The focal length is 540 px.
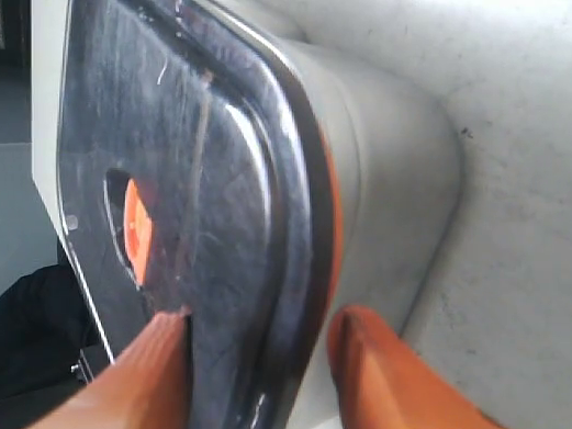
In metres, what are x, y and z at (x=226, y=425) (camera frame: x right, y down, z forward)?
(-0.015, 0.053, 0.138)

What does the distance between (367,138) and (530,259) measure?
5.8 cm

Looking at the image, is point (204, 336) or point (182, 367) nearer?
point (182, 367)

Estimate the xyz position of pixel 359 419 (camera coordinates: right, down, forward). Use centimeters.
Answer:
(1.4, 3.8, 10.2)

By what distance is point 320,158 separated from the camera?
11.5 cm

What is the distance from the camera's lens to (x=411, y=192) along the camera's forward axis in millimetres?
142

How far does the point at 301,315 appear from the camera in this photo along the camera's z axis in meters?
0.117

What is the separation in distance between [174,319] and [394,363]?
4.2 centimetres

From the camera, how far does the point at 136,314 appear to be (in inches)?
7.80

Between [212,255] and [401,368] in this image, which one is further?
[212,255]

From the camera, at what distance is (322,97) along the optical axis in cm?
12.7

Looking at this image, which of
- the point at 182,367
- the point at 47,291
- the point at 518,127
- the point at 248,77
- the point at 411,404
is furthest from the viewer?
the point at 47,291

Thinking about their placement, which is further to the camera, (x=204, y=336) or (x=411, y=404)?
(x=204, y=336)

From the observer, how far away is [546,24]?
0.139 metres

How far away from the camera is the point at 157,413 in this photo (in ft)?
0.287

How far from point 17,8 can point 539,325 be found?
1856 millimetres

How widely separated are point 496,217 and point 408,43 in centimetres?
6.3

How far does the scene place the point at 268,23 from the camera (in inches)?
8.21

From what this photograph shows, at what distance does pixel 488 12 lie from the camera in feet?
0.500

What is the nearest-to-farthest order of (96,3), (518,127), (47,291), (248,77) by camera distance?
(248,77) < (518,127) < (96,3) < (47,291)

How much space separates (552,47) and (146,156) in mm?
121

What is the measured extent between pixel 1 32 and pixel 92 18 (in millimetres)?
1722

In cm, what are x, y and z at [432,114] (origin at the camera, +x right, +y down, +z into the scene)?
(4.2, -2.9, 15.7)
